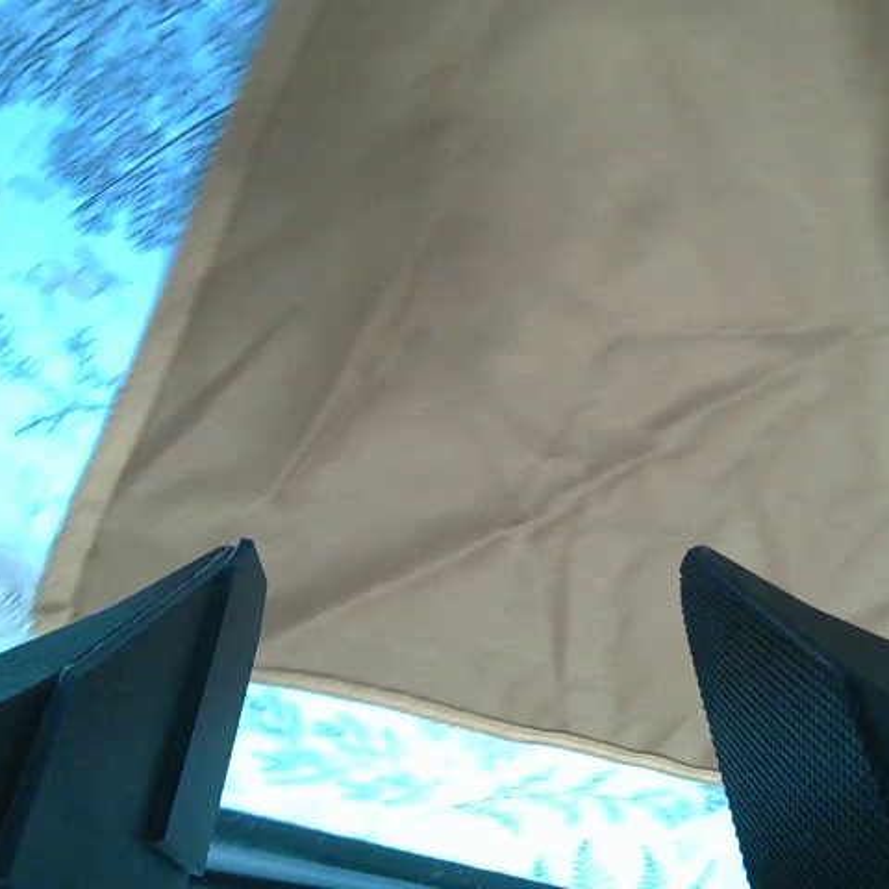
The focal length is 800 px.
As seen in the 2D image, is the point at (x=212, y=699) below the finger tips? yes
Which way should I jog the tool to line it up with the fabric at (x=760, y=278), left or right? right
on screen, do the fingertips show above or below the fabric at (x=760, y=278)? below
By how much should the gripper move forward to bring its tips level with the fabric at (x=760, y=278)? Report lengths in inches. 4.2
